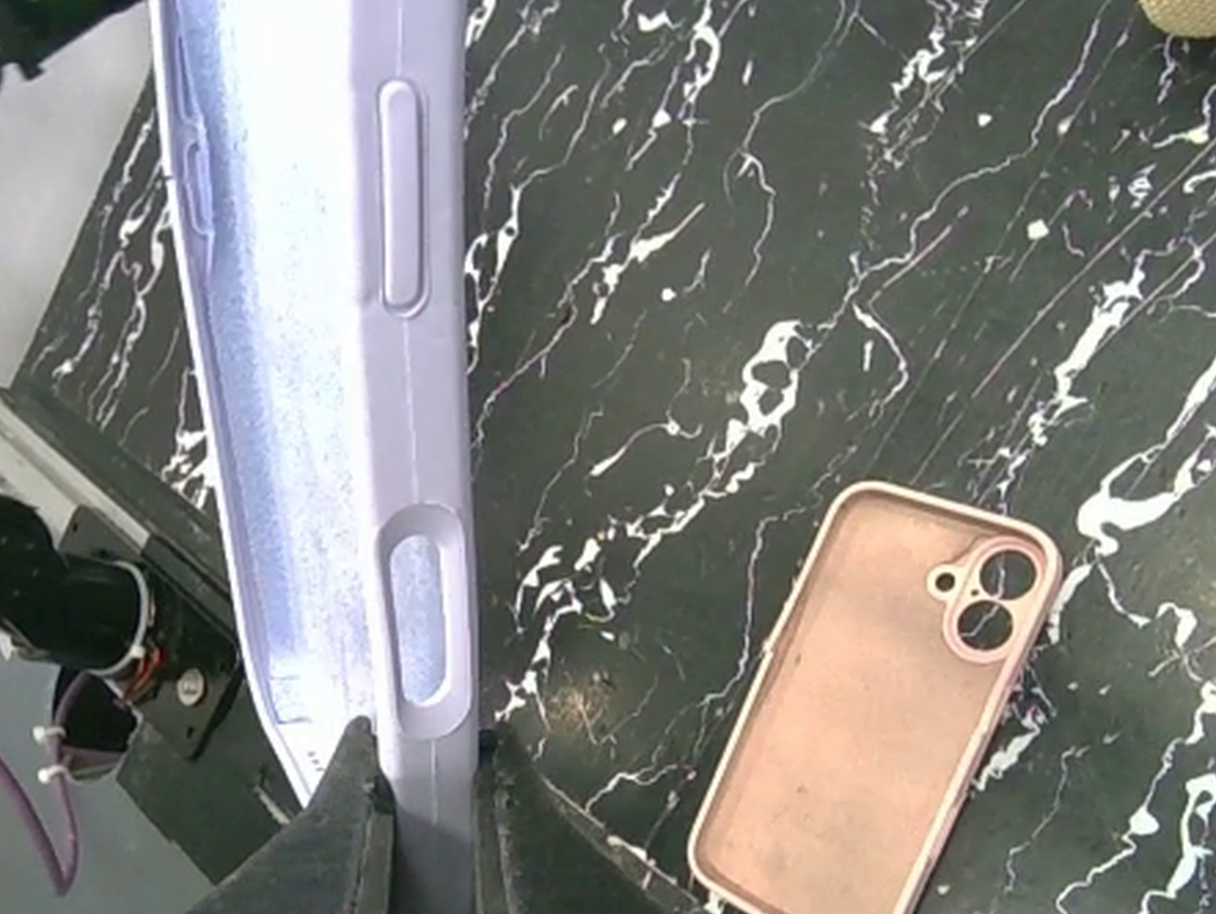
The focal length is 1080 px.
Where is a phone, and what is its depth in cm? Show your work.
Location: (912, 620)
Opposite edges: (761, 663), (979, 762)
Apparent span = √((979 - 761)² + (762 - 663)²) = 239 px
True span ≈ 7.8 cm
Distance = focal length · true span / apparent span = 1080 · 7.8 / 239 = 35.2 cm
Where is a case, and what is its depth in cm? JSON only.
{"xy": [345, 276], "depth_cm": 9.2}
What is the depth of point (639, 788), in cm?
40.9
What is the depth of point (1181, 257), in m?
0.328
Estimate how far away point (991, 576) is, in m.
0.343
